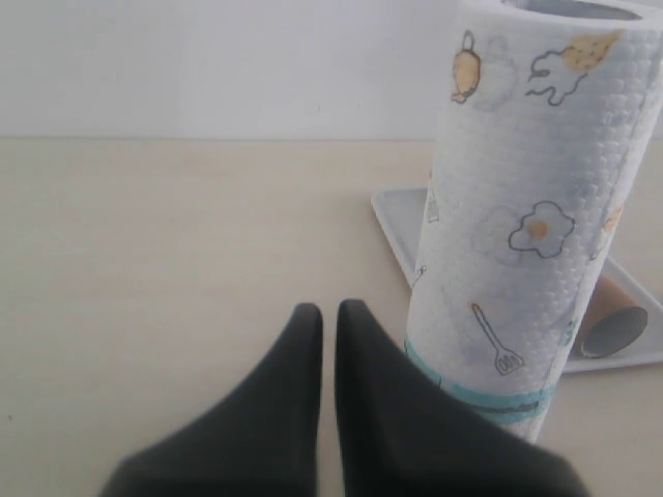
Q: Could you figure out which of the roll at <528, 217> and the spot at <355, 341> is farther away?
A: The roll at <528, 217>, it's more distant.
